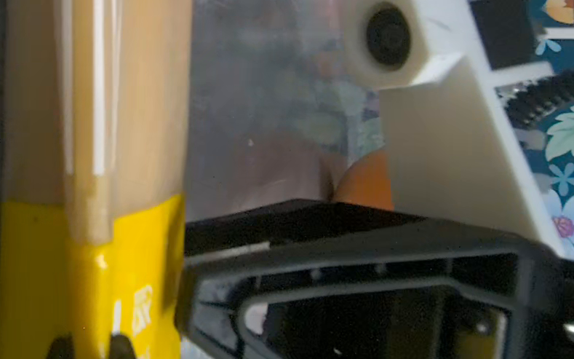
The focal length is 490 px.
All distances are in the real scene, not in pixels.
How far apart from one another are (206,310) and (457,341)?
0.198 feet

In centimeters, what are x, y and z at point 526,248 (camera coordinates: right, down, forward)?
(4.9, 1.2, 14.1)

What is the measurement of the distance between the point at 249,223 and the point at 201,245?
2.0 cm

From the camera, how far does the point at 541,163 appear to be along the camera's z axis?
0.731m

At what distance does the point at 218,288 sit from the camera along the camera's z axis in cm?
11.8

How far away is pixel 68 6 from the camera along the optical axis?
0.078 metres

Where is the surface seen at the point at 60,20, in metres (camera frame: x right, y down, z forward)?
(-0.039, -0.026, 0.078)

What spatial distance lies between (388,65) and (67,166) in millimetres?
127

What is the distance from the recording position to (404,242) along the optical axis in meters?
0.136

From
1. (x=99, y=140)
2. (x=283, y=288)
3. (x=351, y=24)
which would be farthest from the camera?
(x=351, y=24)

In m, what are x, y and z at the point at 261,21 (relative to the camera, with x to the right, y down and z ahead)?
(-0.012, -0.077, 0.264)

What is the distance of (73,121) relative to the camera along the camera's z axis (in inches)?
3.18

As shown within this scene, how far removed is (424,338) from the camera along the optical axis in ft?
0.480

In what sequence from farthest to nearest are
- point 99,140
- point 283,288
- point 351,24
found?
point 351,24, point 283,288, point 99,140

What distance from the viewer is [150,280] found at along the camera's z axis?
11.0cm

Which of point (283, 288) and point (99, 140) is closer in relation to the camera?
point (99, 140)

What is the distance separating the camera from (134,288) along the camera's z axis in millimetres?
101

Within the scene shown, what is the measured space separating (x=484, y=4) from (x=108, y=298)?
145mm

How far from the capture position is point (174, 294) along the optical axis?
128mm

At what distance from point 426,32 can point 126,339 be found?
4.97 inches

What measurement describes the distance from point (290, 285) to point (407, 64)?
0.084 meters
